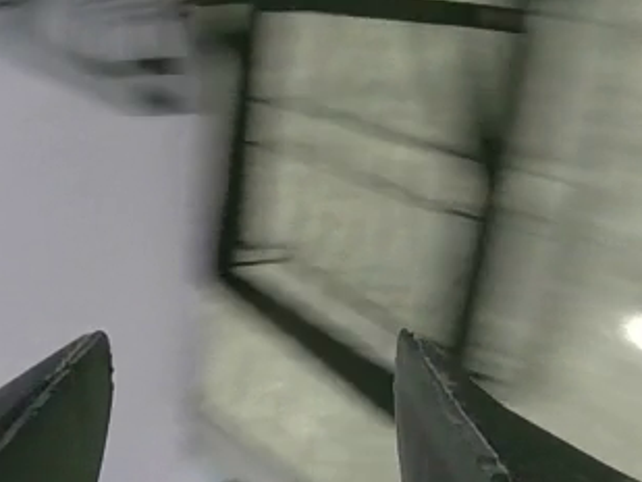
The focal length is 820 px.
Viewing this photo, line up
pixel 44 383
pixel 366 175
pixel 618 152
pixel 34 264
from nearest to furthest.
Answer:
pixel 44 383 < pixel 618 152 < pixel 366 175 < pixel 34 264

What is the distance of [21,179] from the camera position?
0.76 meters

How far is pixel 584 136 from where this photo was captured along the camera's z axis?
469mm

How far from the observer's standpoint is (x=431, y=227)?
0.57 m

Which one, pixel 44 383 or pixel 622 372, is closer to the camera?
pixel 44 383

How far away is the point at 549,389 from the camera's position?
499 mm

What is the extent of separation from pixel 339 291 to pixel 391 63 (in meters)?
0.19

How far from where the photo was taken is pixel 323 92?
668 millimetres

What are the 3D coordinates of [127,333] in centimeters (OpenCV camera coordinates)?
(-20.4, 9.8, 85.1)

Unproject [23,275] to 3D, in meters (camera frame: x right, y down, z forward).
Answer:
(-0.289, 0.033, 0.777)

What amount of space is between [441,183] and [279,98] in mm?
218

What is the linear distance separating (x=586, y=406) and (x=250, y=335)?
39.9 cm

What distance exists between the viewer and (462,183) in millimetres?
545

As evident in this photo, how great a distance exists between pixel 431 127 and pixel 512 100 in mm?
72

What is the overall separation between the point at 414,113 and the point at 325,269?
0.544ft

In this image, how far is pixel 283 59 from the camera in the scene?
715mm

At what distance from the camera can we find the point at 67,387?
0.384 ft

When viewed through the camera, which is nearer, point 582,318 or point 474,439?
point 474,439

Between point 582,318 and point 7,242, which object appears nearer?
point 582,318

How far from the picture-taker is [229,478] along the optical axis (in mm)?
859

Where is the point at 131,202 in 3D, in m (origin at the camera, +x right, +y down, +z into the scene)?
(-0.193, -0.039, 0.822)

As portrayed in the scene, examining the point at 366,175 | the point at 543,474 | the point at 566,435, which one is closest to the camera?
the point at 543,474

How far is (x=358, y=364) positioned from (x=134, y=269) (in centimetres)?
35.6
